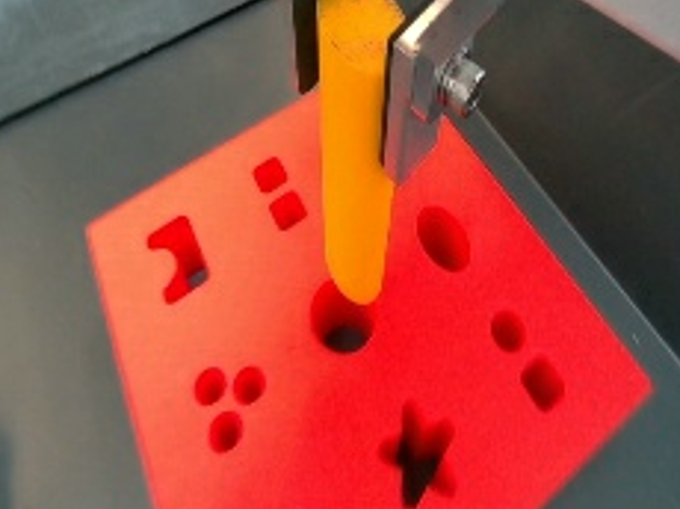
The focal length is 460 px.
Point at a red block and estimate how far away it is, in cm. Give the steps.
Location: (412, 433)
Endpoints: (150, 475), (543, 246)
Apparent span = √((543 - 150)² + (475 - 246)²) = 455 px
Real span ≈ 22.7 cm
Depth = focal length · real span / apparent span = 460 · 22.7 / 455 = 22.9 cm
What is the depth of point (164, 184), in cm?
29.4
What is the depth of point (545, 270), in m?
0.26
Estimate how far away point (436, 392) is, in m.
0.23
